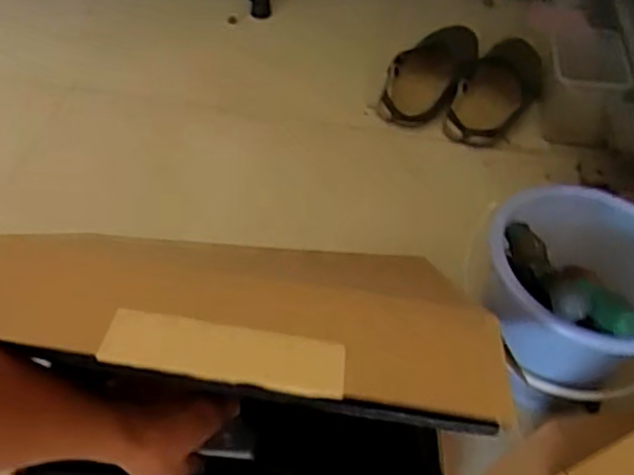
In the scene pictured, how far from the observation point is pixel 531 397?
2.169 feet

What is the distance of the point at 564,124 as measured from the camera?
3.101 feet

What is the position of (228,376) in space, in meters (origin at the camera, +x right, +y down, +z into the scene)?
(-0.050, 0.078, 0.356)

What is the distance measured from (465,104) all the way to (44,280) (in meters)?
0.665

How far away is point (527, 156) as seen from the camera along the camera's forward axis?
947mm

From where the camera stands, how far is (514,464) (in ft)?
1.847

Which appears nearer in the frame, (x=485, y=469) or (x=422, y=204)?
(x=485, y=469)

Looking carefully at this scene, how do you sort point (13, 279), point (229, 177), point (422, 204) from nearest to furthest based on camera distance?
point (13, 279)
point (422, 204)
point (229, 177)

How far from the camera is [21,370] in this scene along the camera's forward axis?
36.7cm

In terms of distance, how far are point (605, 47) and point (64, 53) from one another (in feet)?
2.929

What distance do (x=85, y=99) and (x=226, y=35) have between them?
0.291 m

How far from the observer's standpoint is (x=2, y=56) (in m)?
1.067

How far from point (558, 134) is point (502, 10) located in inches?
16.51

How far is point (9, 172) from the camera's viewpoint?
113.8 centimetres

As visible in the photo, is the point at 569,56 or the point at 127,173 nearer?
the point at 569,56

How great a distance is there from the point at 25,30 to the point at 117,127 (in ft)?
0.857

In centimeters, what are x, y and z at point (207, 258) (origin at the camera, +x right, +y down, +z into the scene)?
(-11.8, 2.3, 67.8)

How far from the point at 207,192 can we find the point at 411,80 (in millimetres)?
408

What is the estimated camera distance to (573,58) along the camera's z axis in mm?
1026

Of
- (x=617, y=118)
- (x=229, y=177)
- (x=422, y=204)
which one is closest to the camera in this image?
(x=617, y=118)

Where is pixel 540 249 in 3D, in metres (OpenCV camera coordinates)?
(0.213, 0.012, 0.603)

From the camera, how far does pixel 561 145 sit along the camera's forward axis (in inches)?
37.26
